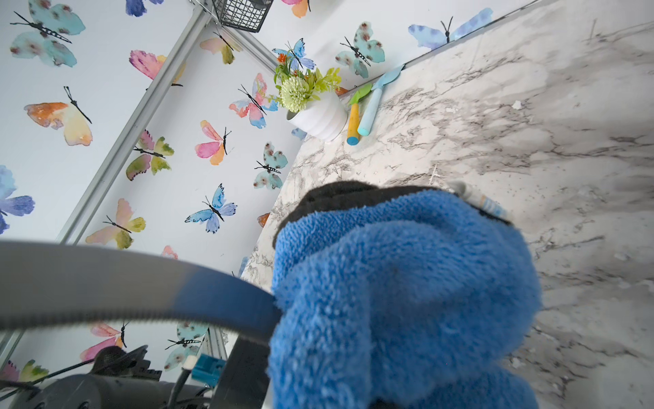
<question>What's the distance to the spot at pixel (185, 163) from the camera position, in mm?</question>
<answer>Approximately 647 millimetres.</answer>
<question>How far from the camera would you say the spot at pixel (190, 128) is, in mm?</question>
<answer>Approximately 645 millimetres.</answer>
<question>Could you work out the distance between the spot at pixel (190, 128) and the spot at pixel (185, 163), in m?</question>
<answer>Approximately 0.093 metres.</answer>
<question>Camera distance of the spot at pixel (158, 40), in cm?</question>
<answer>Approximately 58.3 centimetres.</answer>
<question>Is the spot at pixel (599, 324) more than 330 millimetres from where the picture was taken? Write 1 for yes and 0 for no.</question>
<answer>0</answer>
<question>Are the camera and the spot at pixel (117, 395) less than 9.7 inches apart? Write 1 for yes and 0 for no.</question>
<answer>1</answer>
